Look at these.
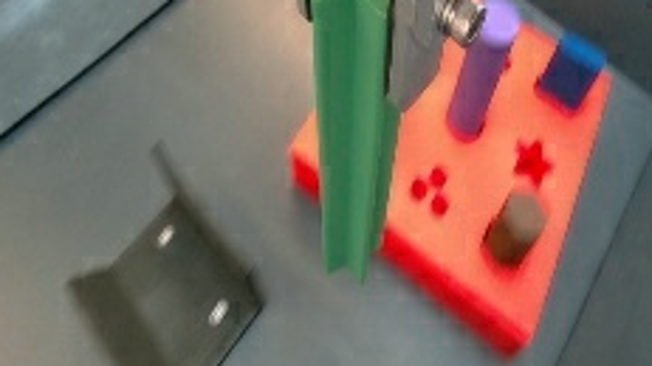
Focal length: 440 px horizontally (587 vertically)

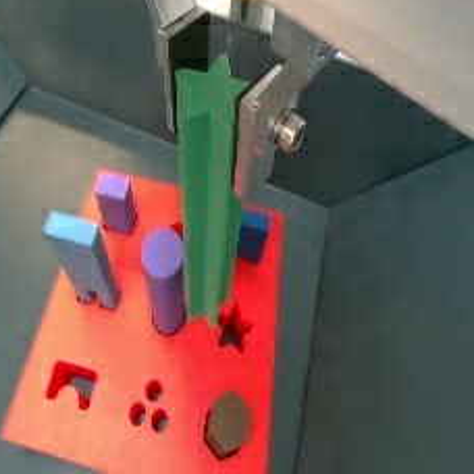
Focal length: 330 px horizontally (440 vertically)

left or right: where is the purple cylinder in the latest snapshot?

Left

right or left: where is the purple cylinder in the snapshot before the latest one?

Right

